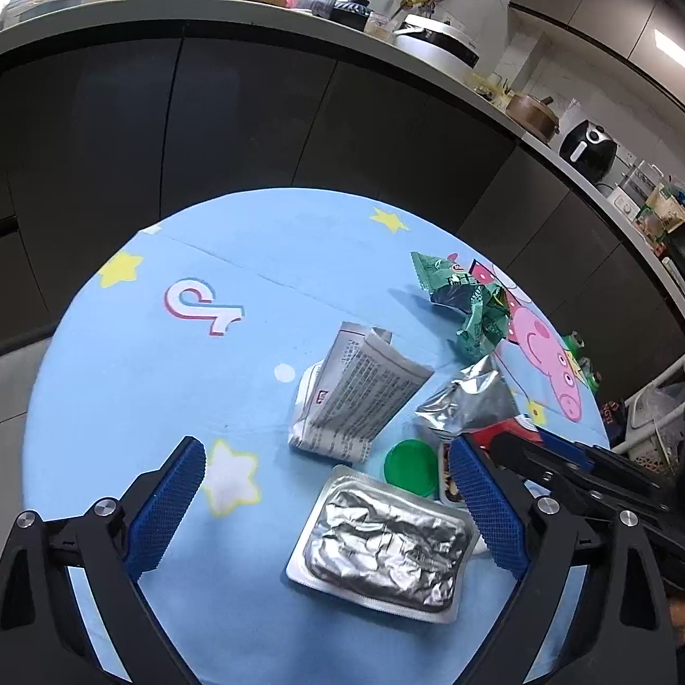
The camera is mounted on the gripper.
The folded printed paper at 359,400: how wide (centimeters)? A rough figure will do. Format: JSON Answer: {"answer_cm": 4}
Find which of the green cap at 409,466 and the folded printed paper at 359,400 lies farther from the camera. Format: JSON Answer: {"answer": "green cap"}
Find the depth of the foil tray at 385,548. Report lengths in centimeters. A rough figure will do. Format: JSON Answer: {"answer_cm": 14}
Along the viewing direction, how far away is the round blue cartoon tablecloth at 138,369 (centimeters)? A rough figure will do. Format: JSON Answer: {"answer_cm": 16}
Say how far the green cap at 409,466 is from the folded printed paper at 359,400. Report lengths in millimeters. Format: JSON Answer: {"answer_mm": 65}
